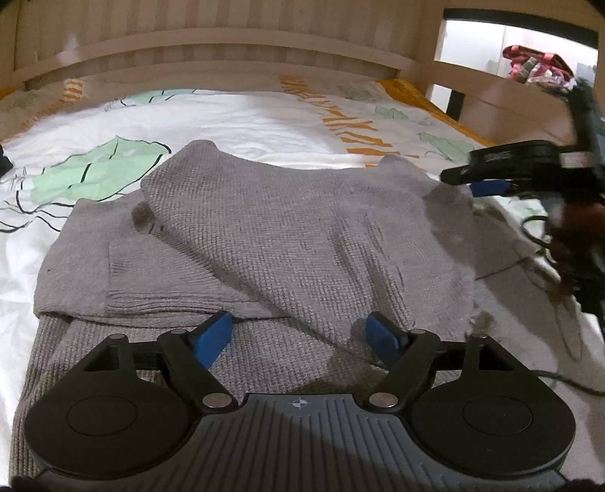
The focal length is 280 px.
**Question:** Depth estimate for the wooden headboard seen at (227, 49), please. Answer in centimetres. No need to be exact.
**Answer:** It's about 83 cm away.

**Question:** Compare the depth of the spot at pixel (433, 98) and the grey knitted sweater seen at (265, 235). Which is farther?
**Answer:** It's the spot at pixel (433, 98).

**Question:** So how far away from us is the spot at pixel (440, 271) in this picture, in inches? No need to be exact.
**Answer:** Approximately 7 in.

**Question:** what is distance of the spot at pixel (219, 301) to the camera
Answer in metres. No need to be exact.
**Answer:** It's 0.14 m away.

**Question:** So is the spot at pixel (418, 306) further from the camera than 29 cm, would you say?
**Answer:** No

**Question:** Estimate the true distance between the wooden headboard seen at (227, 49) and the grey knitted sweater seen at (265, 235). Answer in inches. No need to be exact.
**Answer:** Close to 41 in.

